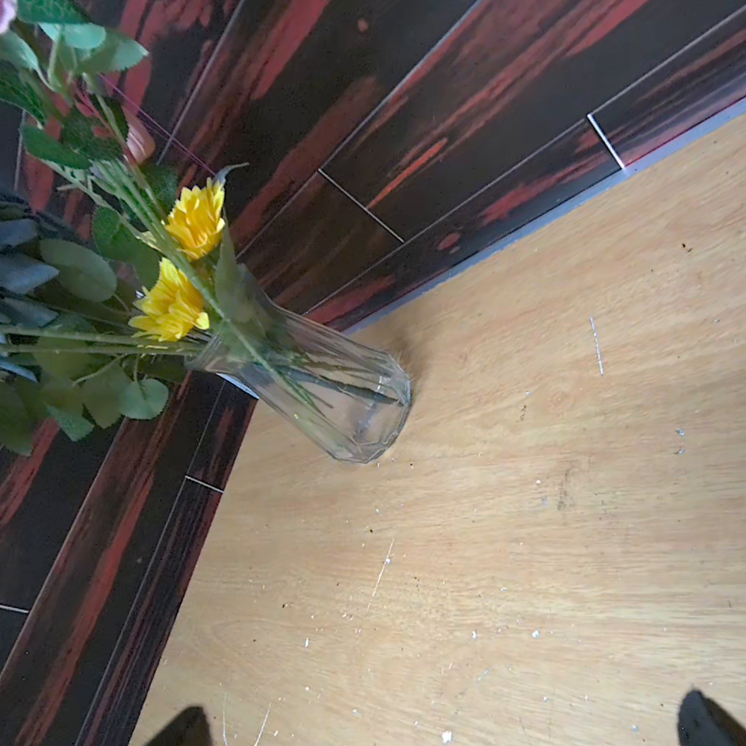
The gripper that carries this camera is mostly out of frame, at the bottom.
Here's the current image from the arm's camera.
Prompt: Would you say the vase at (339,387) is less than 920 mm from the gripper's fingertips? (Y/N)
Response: Y

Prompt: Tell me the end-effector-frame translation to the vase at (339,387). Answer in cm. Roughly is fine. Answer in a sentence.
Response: The fingertips will meet the vase at (339,387) after a gripper-frame move of 9 cm to the left, 7 cm down and 35 cm forward.

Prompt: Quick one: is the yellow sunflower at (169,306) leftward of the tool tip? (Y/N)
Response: Y

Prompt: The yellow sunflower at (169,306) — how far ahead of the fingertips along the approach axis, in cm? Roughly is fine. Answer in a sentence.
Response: Depth-wise, along the approach, the yellow sunflower at (169,306) lies in front of the fingers by 31 cm.

